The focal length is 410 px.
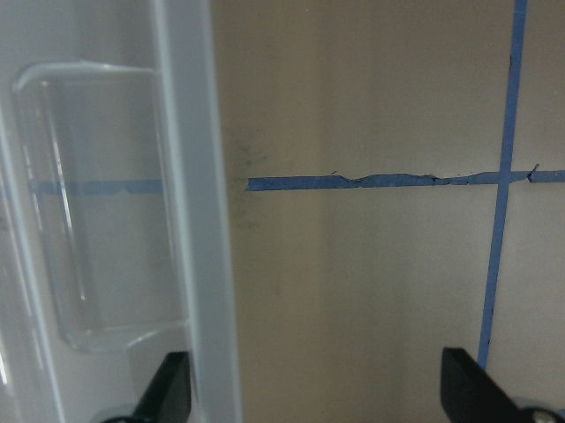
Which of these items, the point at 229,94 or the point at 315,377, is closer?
the point at 229,94

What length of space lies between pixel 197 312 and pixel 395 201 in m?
0.183

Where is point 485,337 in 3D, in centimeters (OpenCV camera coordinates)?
(17.9, 11.8, 37.0)

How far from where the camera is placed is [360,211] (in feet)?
1.071

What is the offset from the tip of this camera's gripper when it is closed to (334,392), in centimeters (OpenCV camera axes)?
(3.0, 10.3, 20.1)

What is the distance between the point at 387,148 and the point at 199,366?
23.4 cm

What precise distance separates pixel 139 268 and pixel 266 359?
13.0 cm

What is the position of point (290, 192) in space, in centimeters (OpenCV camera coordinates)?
(0.2, -1.3, 31.5)

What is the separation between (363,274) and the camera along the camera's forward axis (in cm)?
33.9

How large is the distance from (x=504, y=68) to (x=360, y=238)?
173 mm

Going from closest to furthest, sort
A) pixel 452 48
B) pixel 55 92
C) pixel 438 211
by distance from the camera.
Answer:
pixel 55 92, pixel 452 48, pixel 438 211

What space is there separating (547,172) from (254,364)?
0.295 metres

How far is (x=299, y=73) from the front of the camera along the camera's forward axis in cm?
29.6

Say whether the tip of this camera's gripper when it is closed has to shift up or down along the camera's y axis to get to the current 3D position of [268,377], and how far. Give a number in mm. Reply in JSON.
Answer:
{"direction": "down", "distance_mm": 85}

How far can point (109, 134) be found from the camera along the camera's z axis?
0.944 ft

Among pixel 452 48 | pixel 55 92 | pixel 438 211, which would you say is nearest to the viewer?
pixel 55 92

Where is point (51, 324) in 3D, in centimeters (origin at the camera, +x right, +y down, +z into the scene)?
(-18.1, 8.9, 31.2)

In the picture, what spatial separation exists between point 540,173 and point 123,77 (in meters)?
0.336

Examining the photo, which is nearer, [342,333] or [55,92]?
[55,92]

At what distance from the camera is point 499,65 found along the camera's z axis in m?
0.314

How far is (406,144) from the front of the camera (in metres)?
0.319

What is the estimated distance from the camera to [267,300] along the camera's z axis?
1.091 feet

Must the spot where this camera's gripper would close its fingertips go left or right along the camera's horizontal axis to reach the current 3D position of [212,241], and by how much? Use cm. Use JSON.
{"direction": "left", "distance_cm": 6.9}

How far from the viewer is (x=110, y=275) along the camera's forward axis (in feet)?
1.017

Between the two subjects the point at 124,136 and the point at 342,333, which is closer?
the point at 124,136

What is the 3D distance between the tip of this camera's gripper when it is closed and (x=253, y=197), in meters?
0.171

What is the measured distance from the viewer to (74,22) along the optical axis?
0.269 metres
